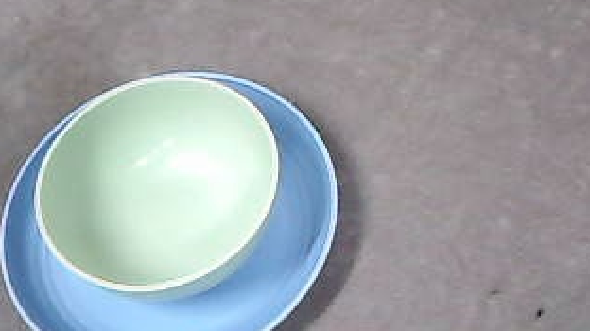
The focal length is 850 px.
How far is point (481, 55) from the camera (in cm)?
51.5
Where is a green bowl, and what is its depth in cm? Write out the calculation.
Position in the image: (159, 180)
Edge pixels: (106, 287), (208, 82)
Span in the image = √((208 − 106)² + (287 − 82)²) = 229 px
Real span ≈ 12.9 cm
Depth = focal length × real span / span in the image = 850 × 12.9 / 229 = 47.9 cm
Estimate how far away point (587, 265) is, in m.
0.446
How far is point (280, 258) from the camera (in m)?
0.480
